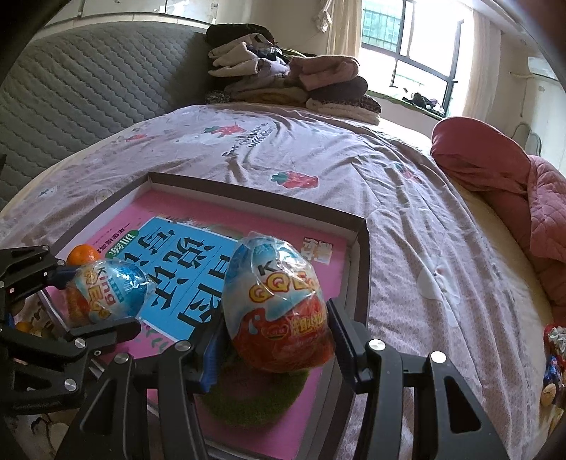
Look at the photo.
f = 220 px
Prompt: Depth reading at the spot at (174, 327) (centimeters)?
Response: 13.9 cm.

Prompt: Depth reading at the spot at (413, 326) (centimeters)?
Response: 15.7 cm.

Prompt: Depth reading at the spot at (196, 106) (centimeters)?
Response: 76.3 cm.

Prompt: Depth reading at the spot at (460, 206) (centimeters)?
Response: 30.0 cm.

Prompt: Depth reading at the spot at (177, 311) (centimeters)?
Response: 14.9 cm.

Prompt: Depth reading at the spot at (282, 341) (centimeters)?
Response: 8.6 cm.

